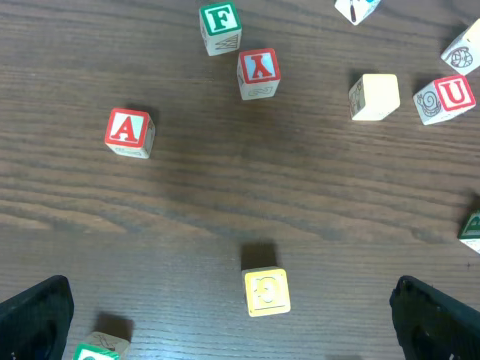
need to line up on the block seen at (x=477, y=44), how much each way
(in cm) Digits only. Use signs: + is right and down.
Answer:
21.7, -5.5
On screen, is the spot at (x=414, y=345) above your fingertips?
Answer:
No.
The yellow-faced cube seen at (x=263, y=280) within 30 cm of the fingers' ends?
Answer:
Yes.
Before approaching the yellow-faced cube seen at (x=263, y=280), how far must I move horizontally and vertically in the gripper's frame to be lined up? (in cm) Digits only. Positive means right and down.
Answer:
2.5, 9.4
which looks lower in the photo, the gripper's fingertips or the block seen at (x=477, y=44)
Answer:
The gripper's fingertips.
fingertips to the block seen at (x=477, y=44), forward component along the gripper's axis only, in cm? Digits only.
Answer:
23.4
